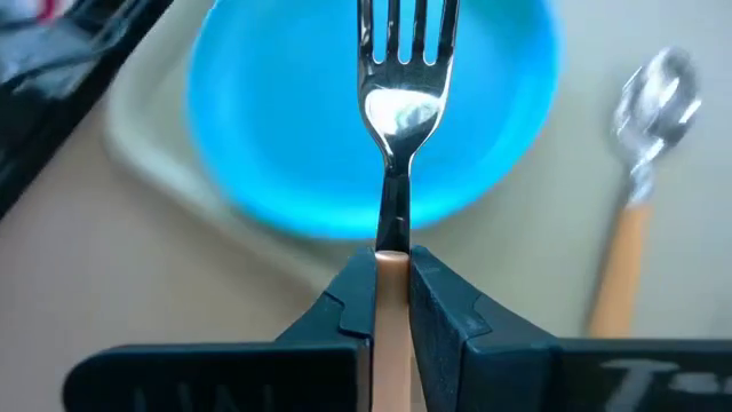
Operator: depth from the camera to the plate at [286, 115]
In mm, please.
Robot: 277 millimeters
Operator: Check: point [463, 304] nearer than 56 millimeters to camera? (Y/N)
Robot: N
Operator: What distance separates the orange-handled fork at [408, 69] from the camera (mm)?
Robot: 117 millimeters
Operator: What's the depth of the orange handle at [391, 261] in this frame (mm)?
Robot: 95 millimeters
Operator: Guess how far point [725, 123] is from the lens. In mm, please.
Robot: 238 millimeters
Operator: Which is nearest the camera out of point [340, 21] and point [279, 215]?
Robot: Point [279, 215]
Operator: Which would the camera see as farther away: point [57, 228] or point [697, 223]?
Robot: Point [57, 228]
